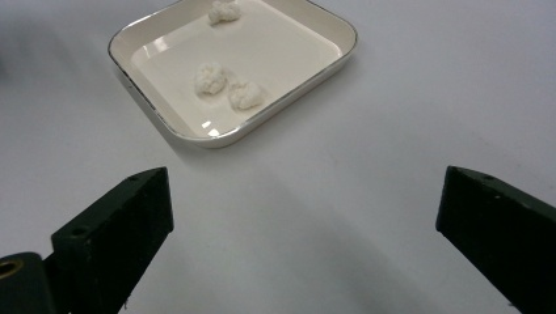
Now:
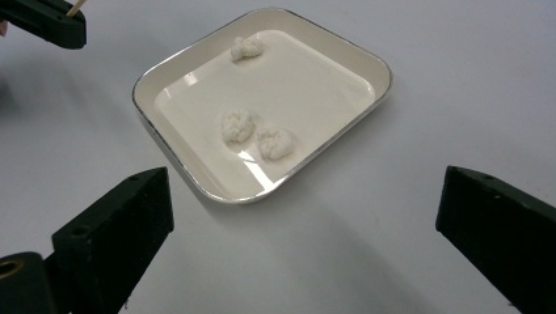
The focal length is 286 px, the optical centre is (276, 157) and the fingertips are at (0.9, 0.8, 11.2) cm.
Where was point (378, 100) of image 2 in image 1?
[343, 56]
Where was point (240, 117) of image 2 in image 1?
[213, 69]
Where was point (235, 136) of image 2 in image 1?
[207, 87]
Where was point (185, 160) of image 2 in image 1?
[157, 106]
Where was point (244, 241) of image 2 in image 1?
[210, 179]
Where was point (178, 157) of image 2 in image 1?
[151, 102]
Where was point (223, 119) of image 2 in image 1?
[196, 72]
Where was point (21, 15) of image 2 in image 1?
out of view
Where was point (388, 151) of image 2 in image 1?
[350, 104]
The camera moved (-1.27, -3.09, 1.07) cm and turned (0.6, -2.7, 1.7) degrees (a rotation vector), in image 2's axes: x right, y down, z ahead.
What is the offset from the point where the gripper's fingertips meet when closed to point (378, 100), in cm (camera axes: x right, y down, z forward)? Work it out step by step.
In image 1: (343, 56)
Lens distortion: small
Without the rotation = (343, 56) rotated by (-0.6, 2.7, -1.7) degrees = (354, 56)
Parallax in y = 56 − 100 = -44 px
Pixels from centre = 56 − 157 = -101 px
Depth = (focal length × move down − pixels from centre × move ahead) / parallax = (286 × (-3.09) − (-101) × 1.07) / (-44) = (-883.74 − (-108.07)) / (-44) = -775.67 / (-44) = 17.6 cm
Right of the camera = (x − centre x) × depth / focal length = (378 − 276) × 17.6 / 286 = 6.3 cm
Down from the camera = (y − centre y) × depth / focal length = (100 − 157) × 17.6 / 286 = -3.5 cm
Offset = (right, down, depth) − fingertips = (6.3, -3.5, 17.6) − (0.9, 0.8, 11.2) = (5.4, -4.3, 6.4) cm
Would closing now pinch that exact spot? no
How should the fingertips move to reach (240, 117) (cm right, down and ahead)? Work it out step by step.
In image 1: (213, 69)
Lens distortion: small
Without the rotation = (213, 69) rotated by (-0.6, 2.7, -1.7) degrees = (225, 75)
Parallax in y = 75 − 117 = -42 px
Pixels from centre = 75 − 157 = -82 px
Depth = (focal length × move down − pixels from centre × move ahead) / parallax = (286 × (-3.09) − (-82) × 1.07) / (-42) = (-883.74 − (-87.74)) / (-42) = -796 / (-42) = 19.0 cm
Right of the camera = (x − centre x) × depth / focal length = (240 − 276) × 19.0 / 286 = -2.4 cm
Down from the camera = (y − centre y) × depth / focal length = (117 − 157) × 19.0 / 286 = -2.7 cm
Offset = (right, down, depth) − fingertips = (-2.4, -2.7, 19.0) − (0.9, 0.8, 11.2) = (-3.3, -3.5, 7.8) cm
Would closing now pinch that exact spot? no
